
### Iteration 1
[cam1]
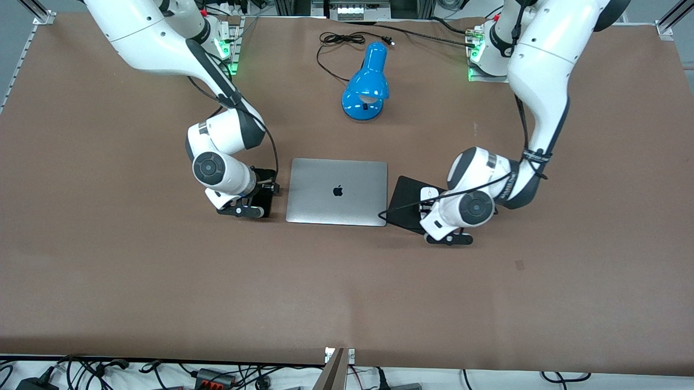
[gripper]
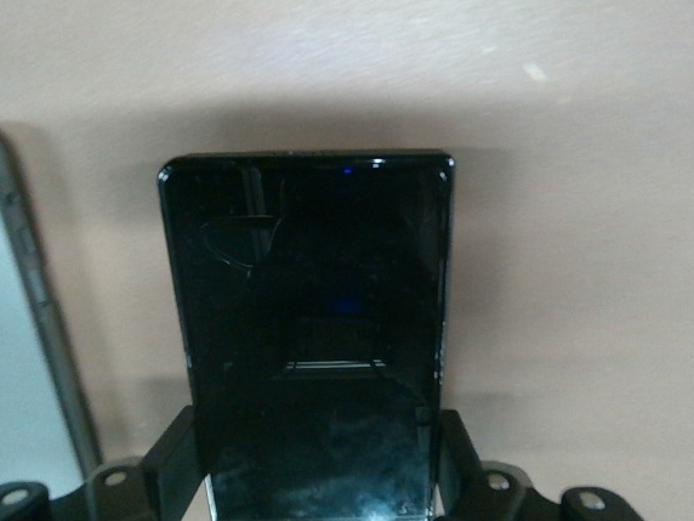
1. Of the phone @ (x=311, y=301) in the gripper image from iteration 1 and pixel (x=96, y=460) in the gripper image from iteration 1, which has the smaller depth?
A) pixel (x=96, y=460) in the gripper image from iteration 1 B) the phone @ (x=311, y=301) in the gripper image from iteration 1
B) the phone @ (x=311, y=301) in the gripper image from iteration 1
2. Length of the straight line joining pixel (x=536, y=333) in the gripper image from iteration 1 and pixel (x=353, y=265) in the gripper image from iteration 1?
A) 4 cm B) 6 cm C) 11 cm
B) 6 cm

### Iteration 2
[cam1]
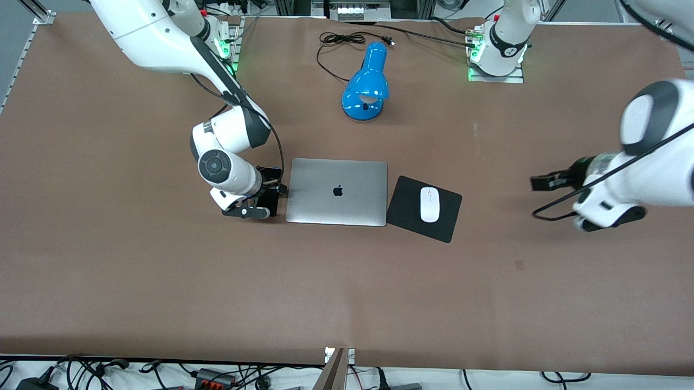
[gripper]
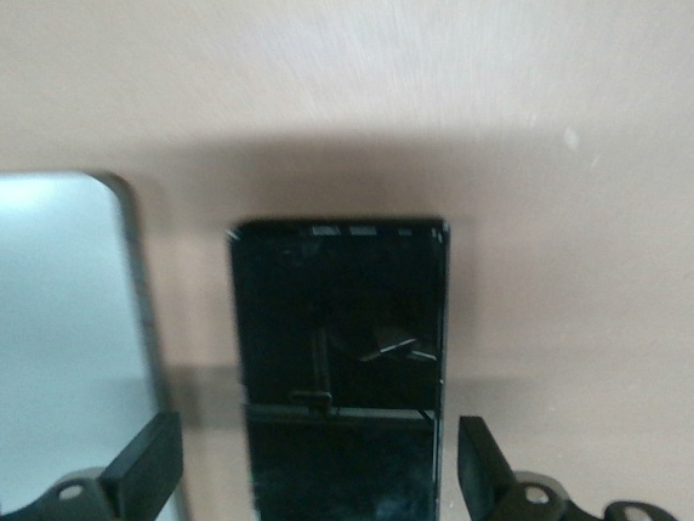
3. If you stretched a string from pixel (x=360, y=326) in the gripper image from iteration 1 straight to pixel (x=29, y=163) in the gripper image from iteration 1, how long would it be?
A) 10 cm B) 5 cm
A) 10 cm
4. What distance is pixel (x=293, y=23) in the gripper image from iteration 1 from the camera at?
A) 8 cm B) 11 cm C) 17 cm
B) 11 cm
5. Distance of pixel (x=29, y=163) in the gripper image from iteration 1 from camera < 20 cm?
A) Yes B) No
A) Yes
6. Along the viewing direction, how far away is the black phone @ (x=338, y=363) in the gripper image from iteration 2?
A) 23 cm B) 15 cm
B) 15 cm
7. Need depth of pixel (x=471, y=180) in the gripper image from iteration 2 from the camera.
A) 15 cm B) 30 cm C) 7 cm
A) 15 cm
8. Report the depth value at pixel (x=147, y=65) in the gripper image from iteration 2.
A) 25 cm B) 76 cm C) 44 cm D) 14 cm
D) 14 cm
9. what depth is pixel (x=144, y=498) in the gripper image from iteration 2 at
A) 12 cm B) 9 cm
A) 12 cm
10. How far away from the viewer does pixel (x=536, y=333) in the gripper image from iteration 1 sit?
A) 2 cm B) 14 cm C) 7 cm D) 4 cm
B) 14 cm
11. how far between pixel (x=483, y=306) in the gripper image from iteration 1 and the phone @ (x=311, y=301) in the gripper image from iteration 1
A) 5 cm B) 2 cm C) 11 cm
A) 5 cm
